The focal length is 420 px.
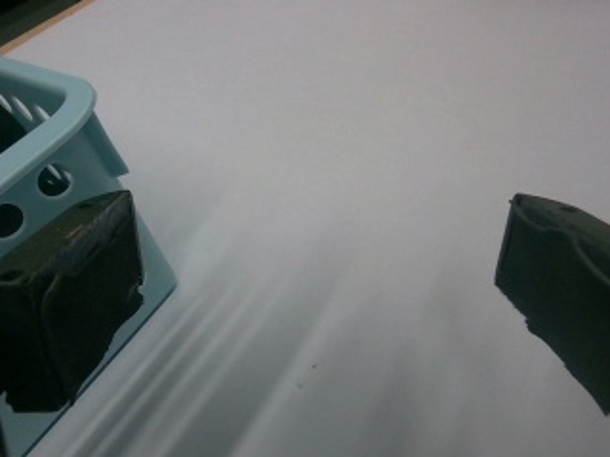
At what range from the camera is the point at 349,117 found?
0.708 feet

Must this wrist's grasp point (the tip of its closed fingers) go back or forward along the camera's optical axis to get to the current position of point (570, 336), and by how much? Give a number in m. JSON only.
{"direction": "back", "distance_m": 0.036}

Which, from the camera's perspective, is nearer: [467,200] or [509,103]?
[467,200]

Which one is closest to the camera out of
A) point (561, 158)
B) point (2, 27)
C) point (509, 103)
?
point (561, 158)

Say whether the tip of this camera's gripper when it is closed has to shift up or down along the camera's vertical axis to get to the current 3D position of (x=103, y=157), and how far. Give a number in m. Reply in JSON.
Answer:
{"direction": "up", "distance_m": 0.022}

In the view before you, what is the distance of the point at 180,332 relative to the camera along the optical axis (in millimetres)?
148

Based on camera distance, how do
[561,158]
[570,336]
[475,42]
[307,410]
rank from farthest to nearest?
[475,42]
[561,158]
[307,410]
[570,336]

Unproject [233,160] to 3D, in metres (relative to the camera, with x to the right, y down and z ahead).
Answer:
(-0.036, -0.034, 0.208)

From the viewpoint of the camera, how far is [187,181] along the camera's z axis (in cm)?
20.3

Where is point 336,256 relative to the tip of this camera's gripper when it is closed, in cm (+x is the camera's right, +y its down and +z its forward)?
(0.6, 0.8, 4.7)

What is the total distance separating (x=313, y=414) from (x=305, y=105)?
0.164m

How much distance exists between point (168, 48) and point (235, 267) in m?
0.230

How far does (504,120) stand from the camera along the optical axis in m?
0.193

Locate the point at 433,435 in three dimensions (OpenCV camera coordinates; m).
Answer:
(0.035, 0.056, 0.113)

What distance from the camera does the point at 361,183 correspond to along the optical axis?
182mm

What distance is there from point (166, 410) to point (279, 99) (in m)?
0.174

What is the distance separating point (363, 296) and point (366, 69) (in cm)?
15.4

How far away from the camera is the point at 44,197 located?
101 millimetres

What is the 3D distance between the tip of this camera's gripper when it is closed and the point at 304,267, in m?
0.048

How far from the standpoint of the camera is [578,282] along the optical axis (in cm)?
7.2

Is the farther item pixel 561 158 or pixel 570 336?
pixel 561 158

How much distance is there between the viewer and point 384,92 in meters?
0.225

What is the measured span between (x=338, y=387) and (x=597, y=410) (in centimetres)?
6.9

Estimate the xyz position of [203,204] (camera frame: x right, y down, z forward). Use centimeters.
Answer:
(-4.7, -1.1, 19.0)

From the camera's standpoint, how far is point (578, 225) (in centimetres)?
7.6

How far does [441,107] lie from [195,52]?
18.8 centimetres

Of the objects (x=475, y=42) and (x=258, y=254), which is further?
(x=475, y=42)
